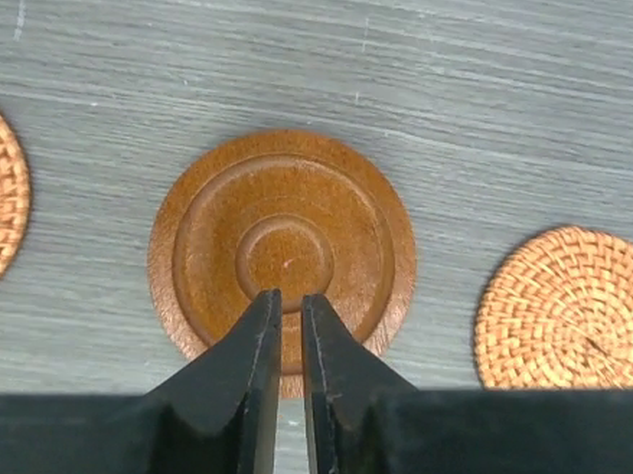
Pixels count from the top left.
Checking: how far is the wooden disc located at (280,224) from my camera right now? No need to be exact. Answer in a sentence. The wooden disc located at (280,224) lies at roughly 0.23 m from the camera.
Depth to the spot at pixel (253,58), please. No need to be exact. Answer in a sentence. The spot at pixel (253,58) sits 0.24 m from the camera.
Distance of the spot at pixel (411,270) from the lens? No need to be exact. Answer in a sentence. From where the picture was taken, the spot at pixel (411,270) is about 0.24 m away.
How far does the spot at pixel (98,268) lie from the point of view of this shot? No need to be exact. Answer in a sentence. The spot at pixel (98,268) sits 0.23 m from the camera.
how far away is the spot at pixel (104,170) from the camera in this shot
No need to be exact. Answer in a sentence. The estimated depth of the spot at pixel (104,170) from the camera is 0.23 m.
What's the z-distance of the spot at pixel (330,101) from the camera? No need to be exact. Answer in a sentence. As far as I can tell, the spot at pixel (330,101) is 0.25 m from the camera.
